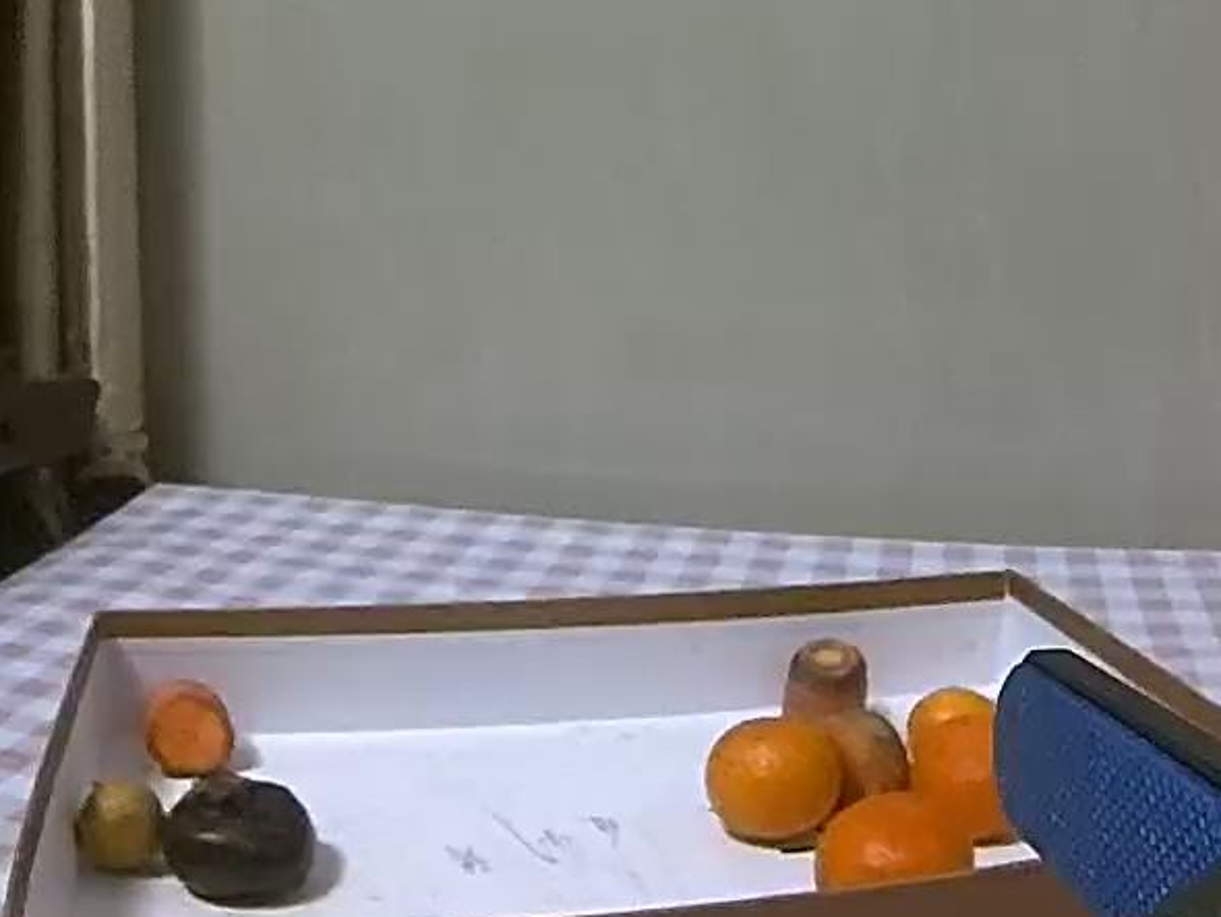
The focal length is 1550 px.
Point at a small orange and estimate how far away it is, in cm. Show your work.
Position in the image: (775, 768)
Edges: (706, 781), (841, 781)
Apparent size = 841 - 706 = 135 px
True size ~ 3.9 cm
Depth = focal length * true size / apparent size = 1550 * 3.9 / 135 = 44.8 cm
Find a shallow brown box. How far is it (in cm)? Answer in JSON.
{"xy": [452, 787], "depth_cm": 47.0}
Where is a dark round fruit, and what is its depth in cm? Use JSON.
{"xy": [234, 843], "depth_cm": 39.1}
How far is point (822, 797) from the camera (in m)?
0.42
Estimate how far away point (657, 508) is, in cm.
82.0
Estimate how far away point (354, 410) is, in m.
0.87
